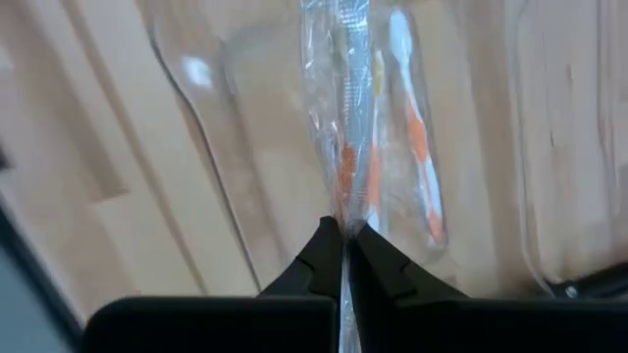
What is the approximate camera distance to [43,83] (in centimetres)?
21.2

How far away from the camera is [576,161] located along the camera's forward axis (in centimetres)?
28.6

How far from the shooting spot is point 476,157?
0.890 feet

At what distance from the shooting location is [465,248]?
0.963ft

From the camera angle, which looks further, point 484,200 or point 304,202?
point 484,200

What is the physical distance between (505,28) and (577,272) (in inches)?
9.94

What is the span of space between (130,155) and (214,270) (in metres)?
0.111

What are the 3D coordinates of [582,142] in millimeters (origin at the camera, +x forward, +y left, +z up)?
(281, -239, 31)

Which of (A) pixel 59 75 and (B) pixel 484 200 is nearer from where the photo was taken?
(A) pixel 59 75

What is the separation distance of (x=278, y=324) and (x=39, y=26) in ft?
0.875

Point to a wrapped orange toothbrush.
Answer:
(345,127)

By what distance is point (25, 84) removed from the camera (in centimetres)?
21.1

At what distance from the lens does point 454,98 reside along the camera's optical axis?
0.255 m

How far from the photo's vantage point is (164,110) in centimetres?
22.7

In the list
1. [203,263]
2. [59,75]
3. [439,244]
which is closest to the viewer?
[59,75]

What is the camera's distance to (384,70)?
23.6cm

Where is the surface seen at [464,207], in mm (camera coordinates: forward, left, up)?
(282, -134, -27)
